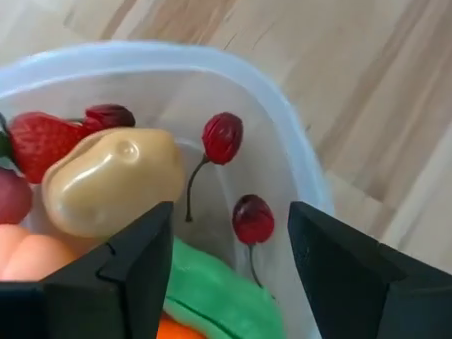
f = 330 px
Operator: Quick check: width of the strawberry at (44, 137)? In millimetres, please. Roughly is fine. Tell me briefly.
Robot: 25 mm wide.
